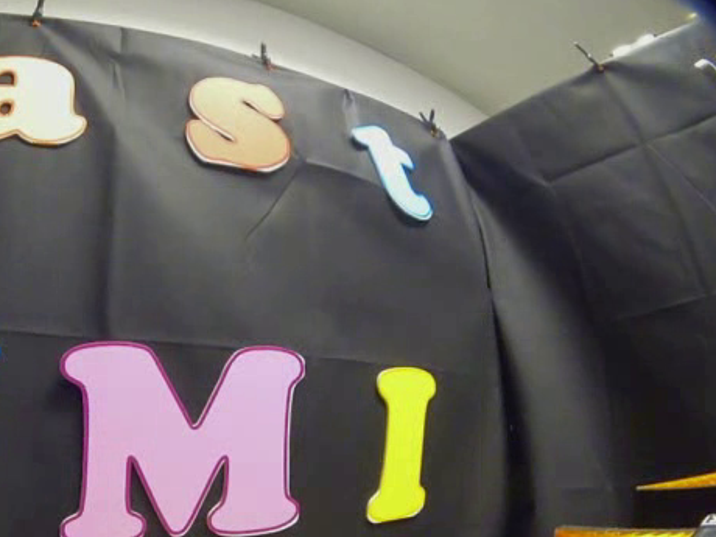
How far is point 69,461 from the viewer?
48.2 cm

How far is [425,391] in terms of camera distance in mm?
910

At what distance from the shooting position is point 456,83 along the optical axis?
2570 mm

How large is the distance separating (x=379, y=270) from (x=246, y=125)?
1.224 ft

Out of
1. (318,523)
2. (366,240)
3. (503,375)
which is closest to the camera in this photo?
(318,523)

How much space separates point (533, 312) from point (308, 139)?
0.649 m

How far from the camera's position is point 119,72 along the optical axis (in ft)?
2.469

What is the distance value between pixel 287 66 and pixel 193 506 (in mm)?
1064

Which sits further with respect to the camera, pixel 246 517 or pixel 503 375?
pixel 503 375

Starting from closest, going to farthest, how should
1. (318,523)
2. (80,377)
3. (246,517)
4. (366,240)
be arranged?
1. (80,377)
2. (246,517)
3. (318,523)
4. (366,240)

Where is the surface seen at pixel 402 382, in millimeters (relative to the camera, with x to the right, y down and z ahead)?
(85, 218, 879)

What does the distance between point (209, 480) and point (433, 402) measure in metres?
0.480

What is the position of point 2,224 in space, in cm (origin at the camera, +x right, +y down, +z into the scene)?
(-44.4, -8.9, 52.8)

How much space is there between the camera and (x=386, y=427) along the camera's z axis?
82.8 cm

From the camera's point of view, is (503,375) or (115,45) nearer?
(115,45)

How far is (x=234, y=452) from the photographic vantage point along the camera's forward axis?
0.630m

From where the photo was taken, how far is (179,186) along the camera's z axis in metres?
0.728

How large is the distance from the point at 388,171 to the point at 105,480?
0.863 m

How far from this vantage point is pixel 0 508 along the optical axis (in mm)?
406

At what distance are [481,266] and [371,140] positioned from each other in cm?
39.0

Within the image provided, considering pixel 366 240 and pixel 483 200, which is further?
pixel 483 200

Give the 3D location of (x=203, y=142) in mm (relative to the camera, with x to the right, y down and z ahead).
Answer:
(-237, -248, 803)

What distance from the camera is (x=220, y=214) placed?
754 mm
